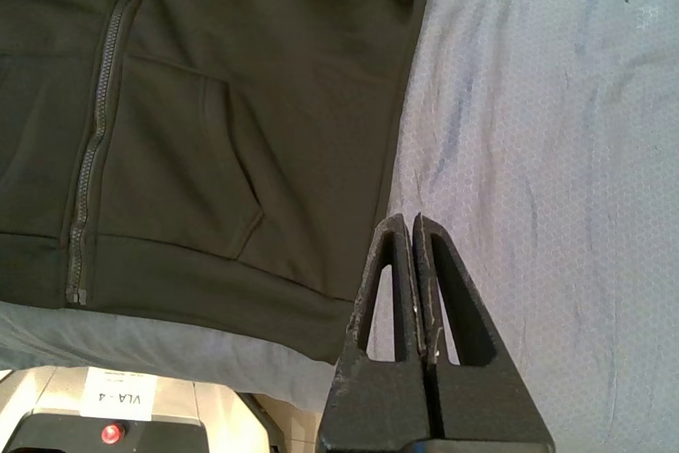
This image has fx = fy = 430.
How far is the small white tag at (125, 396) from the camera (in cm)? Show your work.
Real size ~ 11.5 cm
Edge pixels: (84, 391), (153, 400)
Size in the image = sqrt((153 - 84)**2 + (400 - 391)**2) = 70 px
Depth = focal length * real size / size in the image = 430 * 11.5 / 70 = 70.6 cm
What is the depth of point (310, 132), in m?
0.352
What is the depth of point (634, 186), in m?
0.370
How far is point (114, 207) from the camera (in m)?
0.334
